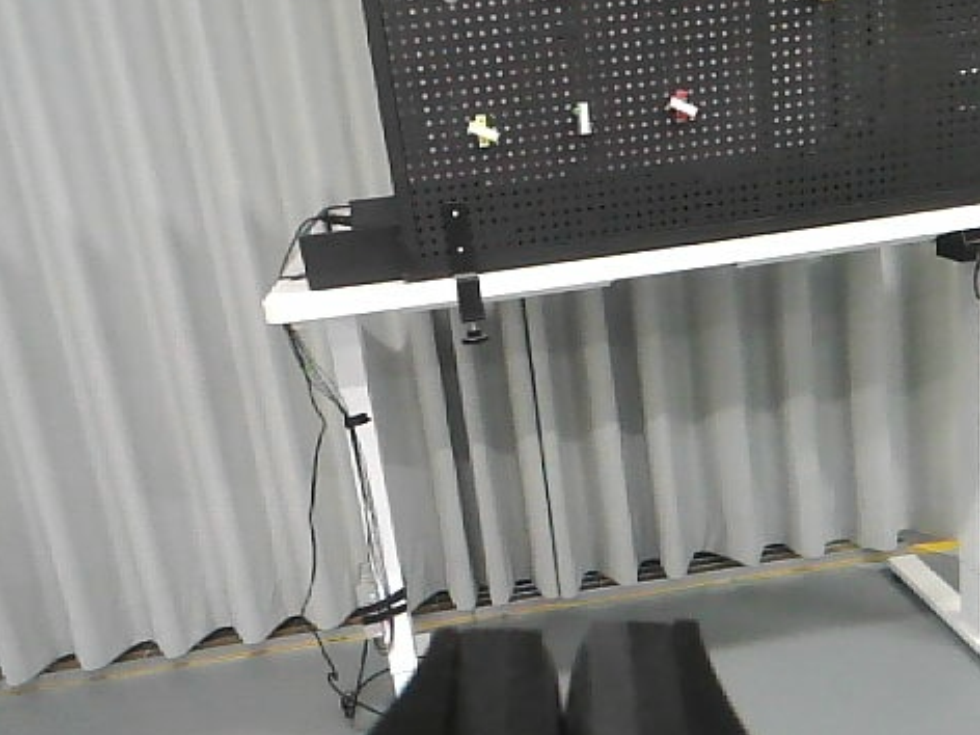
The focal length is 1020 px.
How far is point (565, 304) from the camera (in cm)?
200.8
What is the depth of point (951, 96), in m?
1.34
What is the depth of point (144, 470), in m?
2.03
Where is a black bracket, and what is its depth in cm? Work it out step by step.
Position in the image: (455, 214)
Endpoints: (453, 203), (477, 342)
Span in the image = √((477 - 453)² + (342 - 203)²) = 141 px
Real span ≈ 17.6 cm
Depth = focal length × real span / span in the image = 1020 × 17.6 / 141 = 127.3 cm
